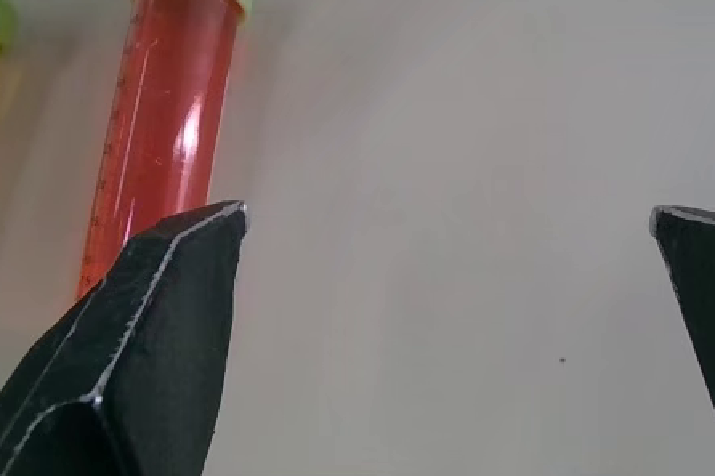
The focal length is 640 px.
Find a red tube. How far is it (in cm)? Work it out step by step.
Pixel: (172, 85)
Endpoints: (108, 133), (213, 153)
Size in the image = sqrt((213 - 108)^2 + (153 - 133)^2) = 107 px
Physical size ≈ 2.7 cm
Depth = focal length * physical size / size in the image = 640 * 2.7 / 107 = 16.1 cm
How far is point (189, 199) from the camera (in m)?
0.163
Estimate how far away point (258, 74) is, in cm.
19.8
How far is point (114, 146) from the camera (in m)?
0.160
